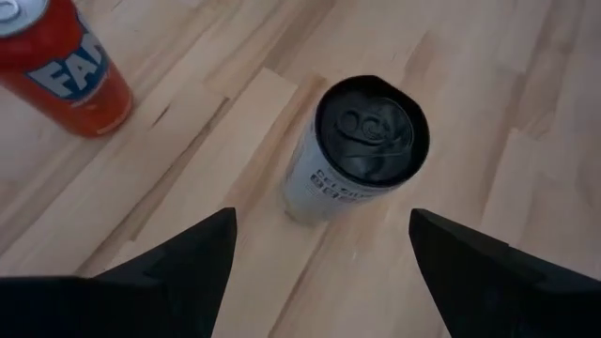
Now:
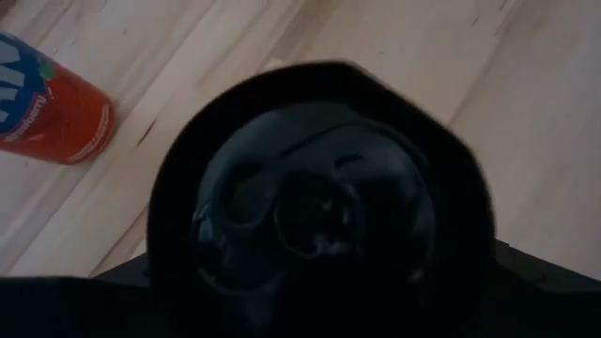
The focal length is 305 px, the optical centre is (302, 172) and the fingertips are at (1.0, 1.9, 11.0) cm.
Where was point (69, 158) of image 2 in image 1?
[97, 130]
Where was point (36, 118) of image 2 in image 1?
[98, 90]
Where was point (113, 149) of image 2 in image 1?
[127, 130]
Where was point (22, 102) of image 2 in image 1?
[96, 76]
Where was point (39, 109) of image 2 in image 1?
[103, 83]
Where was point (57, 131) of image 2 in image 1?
[105, 104]
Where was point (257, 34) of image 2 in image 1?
[251, 48]
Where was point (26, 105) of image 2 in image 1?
[98, 79]
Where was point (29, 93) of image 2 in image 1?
[101, 70]
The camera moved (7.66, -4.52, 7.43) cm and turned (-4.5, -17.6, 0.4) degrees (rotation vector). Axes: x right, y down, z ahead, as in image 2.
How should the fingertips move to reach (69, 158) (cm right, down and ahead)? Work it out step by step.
Match in image 1: (97, 130)
Lens distortion: small
With the camera's turn undone = (97, 130) rotated by (4.5, 17.6, -0.4) degrees = (211, 114)
Disparity in x = 211 − 69 = 142 px
Pixels from centre = 211 − 302 = -91 px
Depth = (focal length × move right − pixels from centre × move ahead) ÷ disparity = (305 × 7.66 − (-91) × 7.43) ÷ 142 = (2336.3 − (-676.13)) ÷ 142 = 3012.43 ÷ 142 = 21.2 cm
Right of the camera ≈ -16.4 cm
Down from the camera ≈ -1.0 cm
From the fingertips = (right, down, depth) − fingertips = (-16.4, -1.0, 21.2) − (1.0, 1.9, 11.0) = (-17.4, -2.9, 10.2) cm
Would the fingertips close on that exact spot? no
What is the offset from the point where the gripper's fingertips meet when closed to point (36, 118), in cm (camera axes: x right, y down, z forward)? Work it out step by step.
Match in image 1: (98, 90)
Lens distortion: small
With the camera's turn undone = (98, 90) rotated by (4.5, 17.6, -0.4) degrees = (210, 78)
Disparity in x = 210 − 36 = 174 px
Pixels from centre = 210 − 302 = -92 px
Depth = (focal length × move right − pixels from centre × move ahead) ÷ disparity = (305 × 7.66 − (-92) × 7.43) ÷ 174 = (2336.3 − (-683.56)) ÷ 174 = 3019.86 ÷ 174 = 17.4 cm
Right of the camera ≈ -15.4 cm
Down from the camera ≈ -3.1 cm
From the fingertips = (right, down, depth) − fingertips = (-15.4, -3.1, 17.4) − (1.0, 1.9, 11.0) = (-16.4, -5.0, 6.4) cm
Would the fingertips close on that exact spot? no
